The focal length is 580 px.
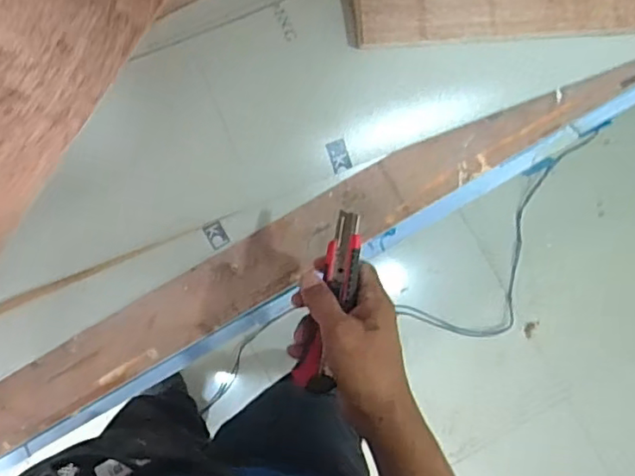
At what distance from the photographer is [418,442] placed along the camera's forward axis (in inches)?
17.27

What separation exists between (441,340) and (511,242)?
0.978ft

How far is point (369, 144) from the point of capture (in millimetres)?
604

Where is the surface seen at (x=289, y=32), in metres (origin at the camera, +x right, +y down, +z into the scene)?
(-0.031, -0.197, 0.576)

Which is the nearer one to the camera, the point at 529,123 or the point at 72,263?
the point at 72,263

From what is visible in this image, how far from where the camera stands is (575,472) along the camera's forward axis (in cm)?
155.4

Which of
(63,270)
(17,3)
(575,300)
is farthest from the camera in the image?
(575,300)

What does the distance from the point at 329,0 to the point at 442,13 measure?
10.7cm

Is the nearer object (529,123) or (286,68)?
(286,68)

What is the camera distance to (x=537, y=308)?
155.8cm

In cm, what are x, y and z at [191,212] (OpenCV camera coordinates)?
(-13.1, -2.5, 58.1)

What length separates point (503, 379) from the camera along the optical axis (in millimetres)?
1540

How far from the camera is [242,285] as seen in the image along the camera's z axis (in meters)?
0.599

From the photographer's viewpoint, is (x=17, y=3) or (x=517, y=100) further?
(x=517, y=100)

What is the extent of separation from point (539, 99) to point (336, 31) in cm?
22.8

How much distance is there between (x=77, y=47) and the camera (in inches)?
15.40

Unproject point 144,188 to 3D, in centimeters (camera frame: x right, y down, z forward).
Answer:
(-17.5, -4.9, 56.3)

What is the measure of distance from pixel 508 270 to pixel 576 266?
16.4 centimetres

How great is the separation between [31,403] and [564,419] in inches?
54.60

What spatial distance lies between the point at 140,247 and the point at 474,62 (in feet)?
1.228

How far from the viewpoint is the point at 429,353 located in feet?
5.101

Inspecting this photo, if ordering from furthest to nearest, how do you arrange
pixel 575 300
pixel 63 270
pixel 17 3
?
1. pixel 575 300
2. pixel 63 270
3. pixel 17 3

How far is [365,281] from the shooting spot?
1.656 feet
